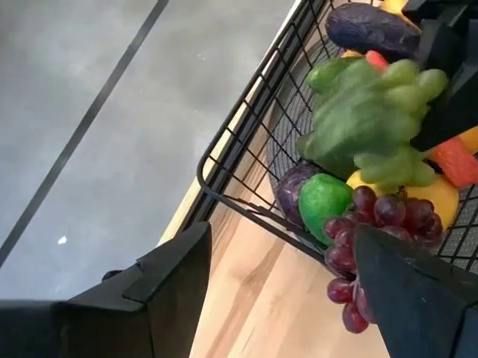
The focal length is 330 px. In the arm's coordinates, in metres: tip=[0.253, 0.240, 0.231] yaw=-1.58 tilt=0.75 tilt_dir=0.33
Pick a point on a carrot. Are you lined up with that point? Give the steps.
Carrot: at (463, 170)
Spot straight below the gripper: (326, 267)
Offset right in the picture ~ 0.111 m
Offset up in the picture ~ 0.083 m
Picture right, in the arm's axes = (cos(yaw), sin(yaw)) = (cos(-1.58), sin(-1.58)) = (-0.009, -1.000)
Picture up, in the arm's axes = (-sin(yaw), cos(yaw)) = (1.000, -0.009)
Move = offset right * picture right + offset up * picture up = 0.111 * (-0.009, -1.000) + 0.083 * (1.000, -0.009) = (0.082, -0.112) m
Target = tip + move = (0.253, 0.240) + (0.082, -0.112) = (0.335, 0.128) m
Length of the move = sqrt(0.082**2 + (-0.112)**2) = 0.139 m
Lined up (within 0.02 m)? 0.139 >= 0.02, so no
